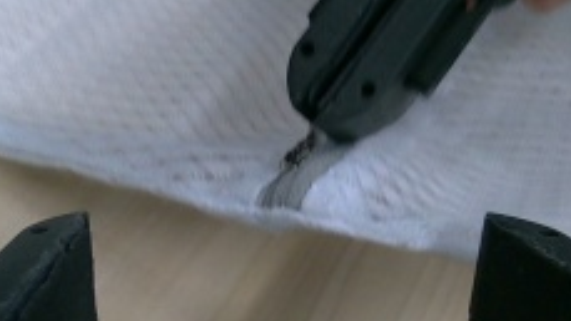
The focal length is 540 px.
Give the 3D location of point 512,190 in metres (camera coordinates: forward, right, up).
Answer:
(0.195, 0.078, -0.011)

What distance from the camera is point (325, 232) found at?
172 millimetres

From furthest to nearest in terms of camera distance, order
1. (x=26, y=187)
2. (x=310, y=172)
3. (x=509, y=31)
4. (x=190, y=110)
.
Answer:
(x=509, y=31) → (x=190, y=110) → (x=26, y=187) → (x=310, y=172)

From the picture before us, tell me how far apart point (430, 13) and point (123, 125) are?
10.3cm

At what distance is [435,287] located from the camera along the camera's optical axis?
0.17 metres

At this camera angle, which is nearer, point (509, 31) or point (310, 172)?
point (310, 172)

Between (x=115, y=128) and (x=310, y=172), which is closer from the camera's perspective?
(x=310, y=172)

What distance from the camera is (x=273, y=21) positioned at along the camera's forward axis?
8.29 inches

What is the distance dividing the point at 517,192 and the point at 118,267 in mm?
137

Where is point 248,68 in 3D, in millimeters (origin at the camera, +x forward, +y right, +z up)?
(196, -14, 32)

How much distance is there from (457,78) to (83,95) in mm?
139

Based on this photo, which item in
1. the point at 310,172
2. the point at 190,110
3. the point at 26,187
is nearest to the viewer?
the point at 310,172

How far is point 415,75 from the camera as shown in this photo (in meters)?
0.12

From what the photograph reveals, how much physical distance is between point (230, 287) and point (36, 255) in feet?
0.28

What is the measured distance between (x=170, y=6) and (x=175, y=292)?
109 millimetres

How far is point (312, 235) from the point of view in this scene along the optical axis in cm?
17.0

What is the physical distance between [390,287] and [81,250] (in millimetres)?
110

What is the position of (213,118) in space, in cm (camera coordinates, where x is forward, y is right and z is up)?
(18.2, -2.5, 1.4)

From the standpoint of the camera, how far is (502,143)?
0.679 ft

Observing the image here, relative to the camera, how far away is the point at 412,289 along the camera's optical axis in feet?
0.56

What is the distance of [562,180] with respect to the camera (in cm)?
20.4

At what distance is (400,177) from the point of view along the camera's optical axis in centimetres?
18.4

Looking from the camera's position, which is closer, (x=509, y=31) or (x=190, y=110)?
(x=190, y=110)
